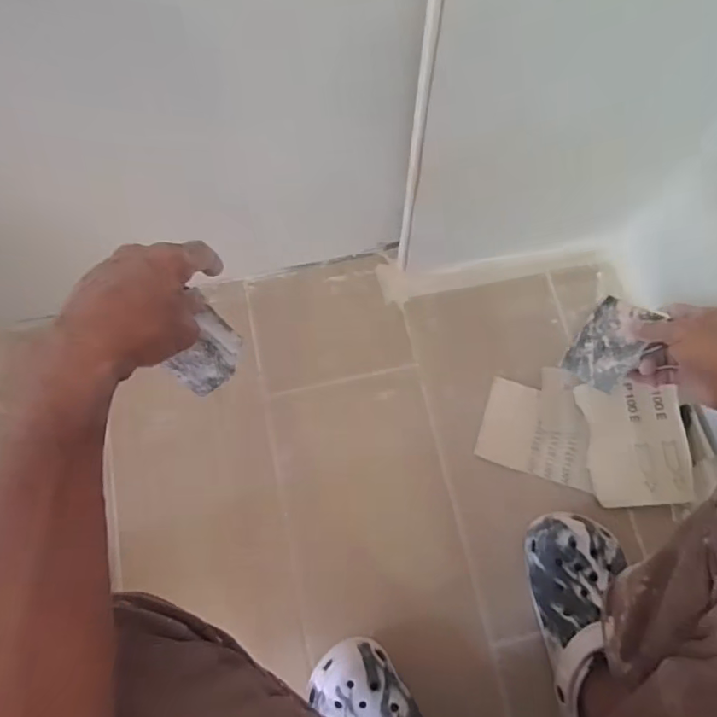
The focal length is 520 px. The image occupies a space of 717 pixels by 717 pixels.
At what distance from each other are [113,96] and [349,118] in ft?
0.942

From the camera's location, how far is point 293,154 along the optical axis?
68.0cm

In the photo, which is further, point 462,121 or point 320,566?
point 462,121

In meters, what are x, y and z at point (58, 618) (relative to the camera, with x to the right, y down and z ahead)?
(-0.132, 0.115, 0.225)

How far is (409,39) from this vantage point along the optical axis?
67.3 centimetres

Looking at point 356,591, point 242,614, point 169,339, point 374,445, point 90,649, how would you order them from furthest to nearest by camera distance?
point 374,445
point 356,591
point 242,614
point 169,339
point 90,649

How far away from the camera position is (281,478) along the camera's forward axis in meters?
0.650

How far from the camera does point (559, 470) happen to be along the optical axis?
2.076ft

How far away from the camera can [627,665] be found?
1.402 feet

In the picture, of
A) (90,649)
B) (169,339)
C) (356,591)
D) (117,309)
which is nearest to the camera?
(90,649)

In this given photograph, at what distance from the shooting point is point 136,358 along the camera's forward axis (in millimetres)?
322

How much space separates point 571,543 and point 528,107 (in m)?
0.544

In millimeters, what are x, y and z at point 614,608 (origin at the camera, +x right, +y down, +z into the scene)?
(228, 223, 458)

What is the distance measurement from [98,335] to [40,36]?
51.5 centimetres

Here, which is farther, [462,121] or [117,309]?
[462,121]

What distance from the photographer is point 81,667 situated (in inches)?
8.92

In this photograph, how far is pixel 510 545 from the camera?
2.224ft

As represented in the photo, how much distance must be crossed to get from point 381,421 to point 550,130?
44.4cm

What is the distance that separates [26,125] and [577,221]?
0.727 meters

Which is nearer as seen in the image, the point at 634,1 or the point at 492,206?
the point at 634,1

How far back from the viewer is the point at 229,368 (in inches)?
17.71

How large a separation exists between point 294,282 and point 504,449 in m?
0.358

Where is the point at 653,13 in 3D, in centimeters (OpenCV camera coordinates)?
(33.4, -39.1, 59.2)
